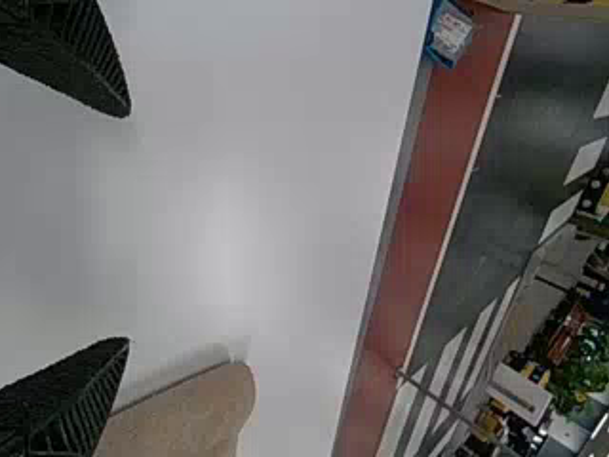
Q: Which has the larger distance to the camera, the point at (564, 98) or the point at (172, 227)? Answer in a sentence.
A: The point at (564, 98) is the more distant one.
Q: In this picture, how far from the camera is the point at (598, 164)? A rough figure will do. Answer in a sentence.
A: I'd estimate 7.3 m.
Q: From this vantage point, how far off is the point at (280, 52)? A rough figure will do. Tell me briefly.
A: 0.3 m from the camera.
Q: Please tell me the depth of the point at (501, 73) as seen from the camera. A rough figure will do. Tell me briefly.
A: 2.7 m.
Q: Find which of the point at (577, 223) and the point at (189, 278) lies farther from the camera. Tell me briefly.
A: The point at (577, 223), by depth.
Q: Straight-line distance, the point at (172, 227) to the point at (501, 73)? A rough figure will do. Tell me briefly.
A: roughly 2.9 m
